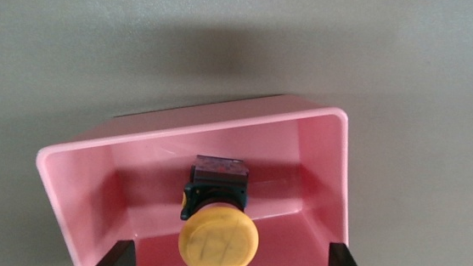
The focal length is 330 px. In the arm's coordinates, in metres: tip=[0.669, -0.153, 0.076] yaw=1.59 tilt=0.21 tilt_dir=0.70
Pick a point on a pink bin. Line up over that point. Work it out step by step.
Pink bin: pixel (114, 181)
Spot straight below the gripper: (235, 251)
Error right in the picture ~ -0.074 m
Error up in the picture ~ 0.012 m
Picture right, in the arm's axes = (cos(yaw), sin(yaw)) = (cos(1.59), sin(1.59)) = (-0.019, 1.000)
Picture up, in the arm's axes = (-sin(yaw), cos(yaw)) = (-1.000, -0.019)
Move = error right * picture right + error up * picture up = -0.074 * (-0.019, 1.000) + 0.012 * (-1.000, -0.019) = (-0.011, -0.074) m
Target = tip + move = (0.669, -0.153) + (-0.011, -0.074) = (0.658, -0.227) m
Length of the move = sqrt((-0.011)**2 + (-0.074)**2) = 0.075 m
Lined up before the move (within 0.02 m)? 0.075 >= 0.02, so no
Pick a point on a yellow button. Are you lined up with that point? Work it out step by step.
Yellow button: pixel (219, 235)
Spot straight below the gripper: (235, 251)
Error right in the picture ~ -0.008 m
Error up in the picture ~ 0.012 m
Picture right, in the arm's axes = (cos(yaw), sin(yaw)) = (cos(1.59), sin(1.59)) = (-0.019, 1.000)
Picture up, in the arm's axes = (-sin(yaw), cos(yaw)) = (-1.000, -0.019)
Move = error right * picture right + error up * picture up = -0.008 * (-0.019, 1.000) + 0.012 * (-1.000, -0.019) = (-0.012, -0.008) m
Target = tip + move = (0.669, -0.153) + (-0.012, -0.008) = (0.657, -0.161) m
Length of the move = sqrt((-0.012)**2 + (-0.008)**2) = 0.014 m
Lined up (within 0.02 m)? 0.014 < 0.02, so yes
